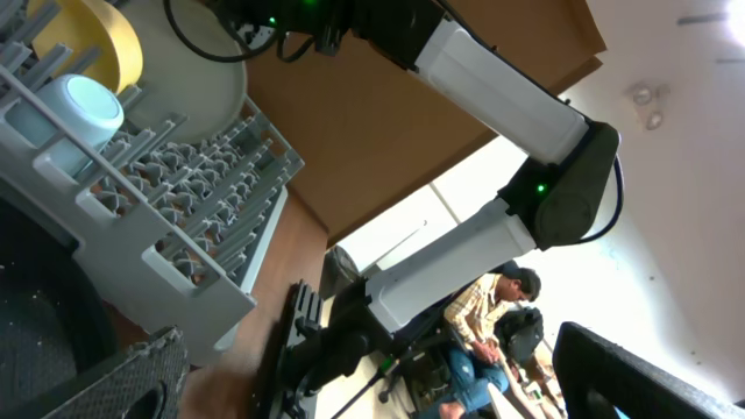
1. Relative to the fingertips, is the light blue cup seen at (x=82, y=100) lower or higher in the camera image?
higher
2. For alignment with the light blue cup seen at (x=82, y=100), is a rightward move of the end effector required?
no
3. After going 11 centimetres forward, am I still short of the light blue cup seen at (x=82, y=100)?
yes
